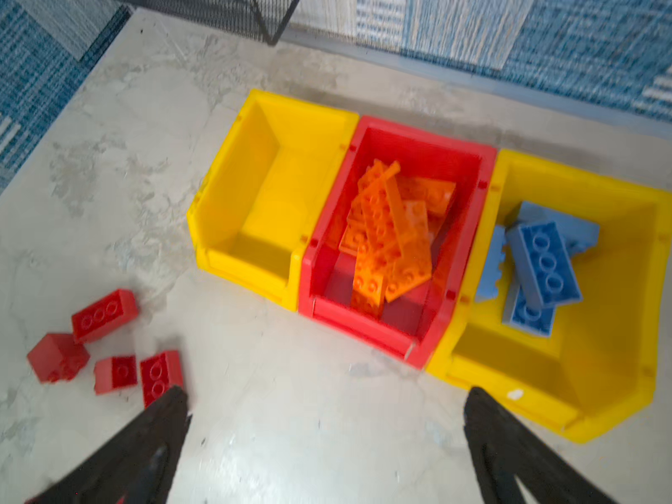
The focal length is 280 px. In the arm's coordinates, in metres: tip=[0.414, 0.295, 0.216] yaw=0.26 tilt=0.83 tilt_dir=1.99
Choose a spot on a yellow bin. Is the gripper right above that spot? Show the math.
Yellow bin: pixel (575, 380)
Spot straight below the gripper: (356, 375)
Gap right in the picture: about 0.174 m
Gap up in the picture: about -0.002 m
Picture right, in the arm's axes = (cos(yaw), sin(yaw)) = (cos(0.26), sin(0.26)) = (0.966, 0.257)
Picture up, in the arm's axes = (-sin(yaw), cos(yaw)) = (-0.257, 0.966)
Move = gap right * picture right + gap up * picture up = 0.174 * (0.966, 0.257) + (-0.002) * (-0.257, 0.966) = (0.169, 0.043) m
Target = tip + move = (0.414, 0.295) + (0.169, 0.043) = (0.583, 0.338) m
Distance to move = sqrt(0.169^2 + 0.043^2) = 0.174 m
Lined up (within 0.02 m)? 0.174 >= 0.02, so no
